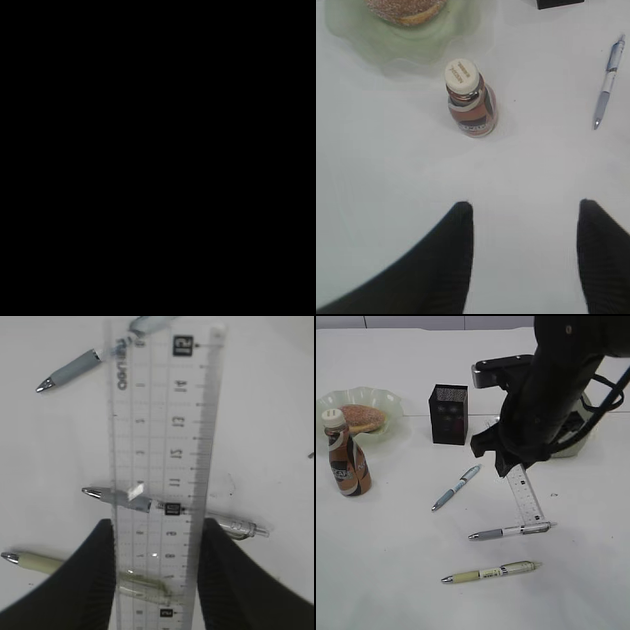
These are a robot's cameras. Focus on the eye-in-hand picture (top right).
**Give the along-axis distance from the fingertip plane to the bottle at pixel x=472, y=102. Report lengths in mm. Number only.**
240

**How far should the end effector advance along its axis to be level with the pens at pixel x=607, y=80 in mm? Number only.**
381

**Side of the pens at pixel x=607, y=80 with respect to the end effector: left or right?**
right

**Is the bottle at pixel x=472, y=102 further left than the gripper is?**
Yes

